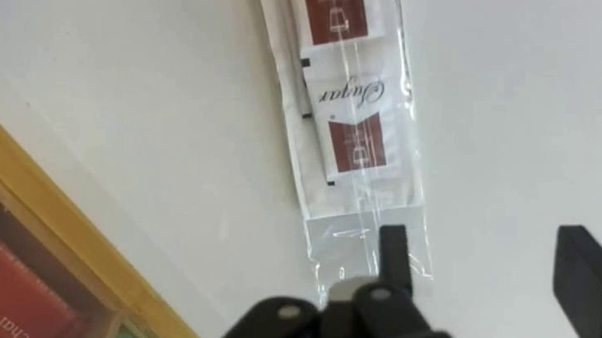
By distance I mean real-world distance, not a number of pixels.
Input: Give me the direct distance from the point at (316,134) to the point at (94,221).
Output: approximately 104 millimetres
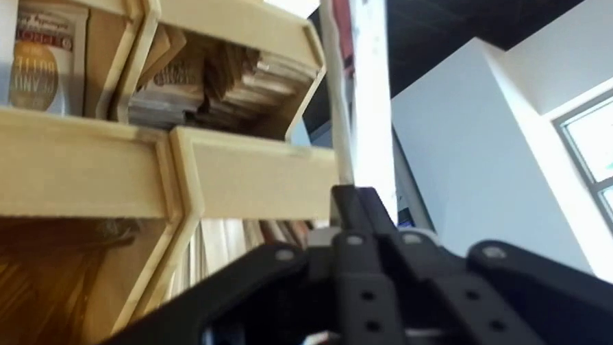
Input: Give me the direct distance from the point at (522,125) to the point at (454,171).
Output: approximately 368 millimetres
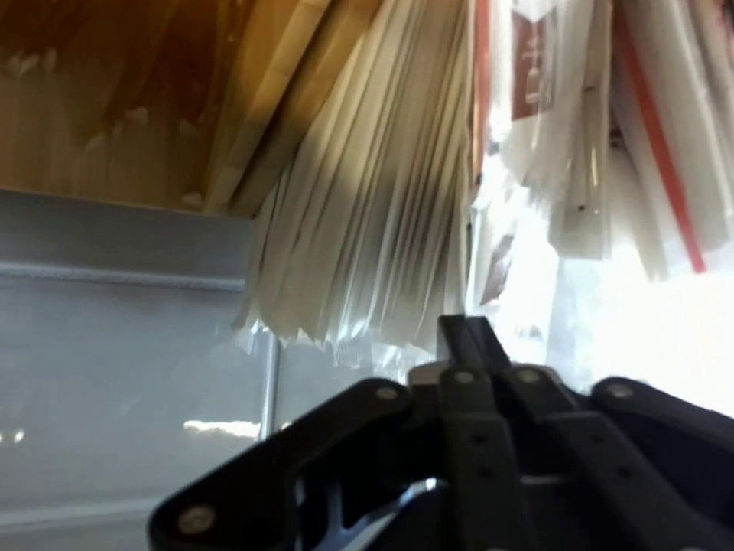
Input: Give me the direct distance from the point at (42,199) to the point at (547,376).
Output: approximately 207 millimetres
